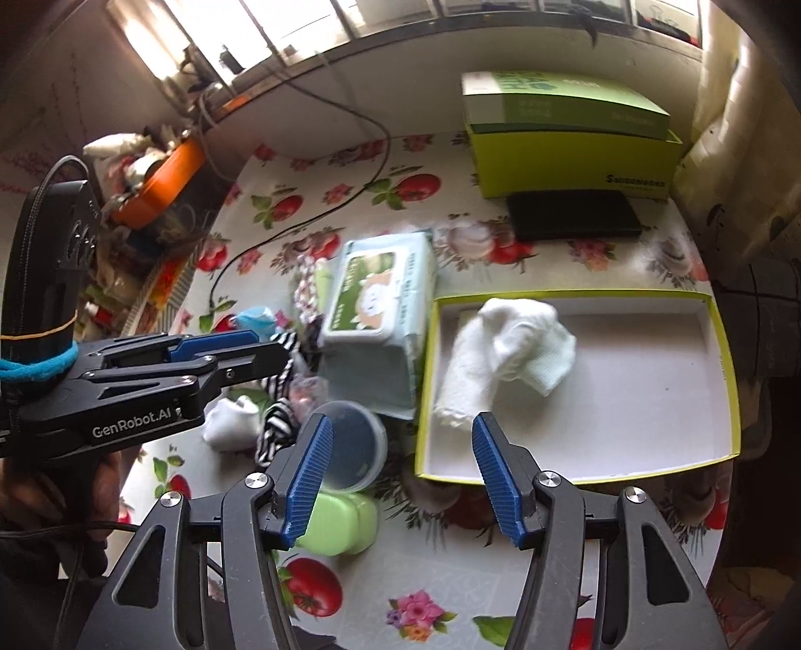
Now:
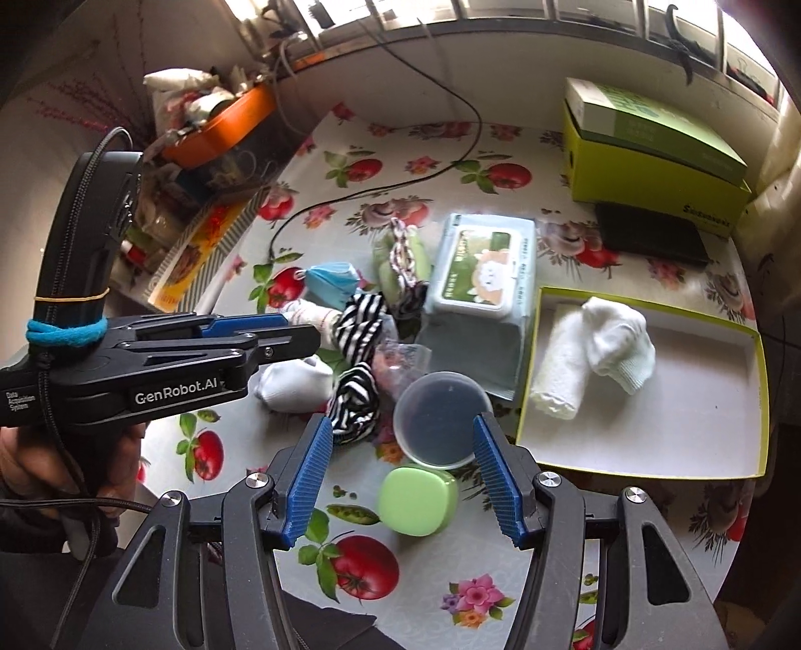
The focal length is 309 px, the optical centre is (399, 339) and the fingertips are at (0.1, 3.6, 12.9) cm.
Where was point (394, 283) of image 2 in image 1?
[300, 320]
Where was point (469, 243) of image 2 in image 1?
[356, 270]
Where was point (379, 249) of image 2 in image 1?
[292, 287]
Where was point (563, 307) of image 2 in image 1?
[467, 314]
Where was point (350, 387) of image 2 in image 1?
[271, 423]
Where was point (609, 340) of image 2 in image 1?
[507, 343]
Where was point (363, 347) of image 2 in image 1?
[281, 384]
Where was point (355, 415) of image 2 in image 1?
[280, 447]
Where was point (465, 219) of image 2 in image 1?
[357, 245]
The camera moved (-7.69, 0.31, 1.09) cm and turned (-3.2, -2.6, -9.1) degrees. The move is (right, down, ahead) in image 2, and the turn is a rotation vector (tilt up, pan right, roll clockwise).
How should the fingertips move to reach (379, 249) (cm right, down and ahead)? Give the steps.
Same point in image 1: (292, 287)
Lens distortion: too large to triangulate
Estimated depth ≈ 33.7 cm
Right of the camera ≈ -2.3 cm
Down from the camera ≈ -10.2 cm
Offset = (right, down, depth) - fingertips = (-2.3, -10.2, 33.7) - (0.1, 3.6, 12.9) = (-2.4, -13.8, 20.8) cm
Between the fingers? no
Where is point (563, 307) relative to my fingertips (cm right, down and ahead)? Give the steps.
Same point in image 1: (467, 314)
Lens distortion: too large to triangulate
Estimated depth ≈ 25.3 cm
Right of the camera ≈ 15.0 cm
Down from the camera ≈ -3.0 cm
Offset = (right, down, depth) - fingertips = (15.0, -3.0, 25.3) - (0.1, 3.6, 12.9) = (14.9, -6.6, 12.4) cm
Between the fingers? no
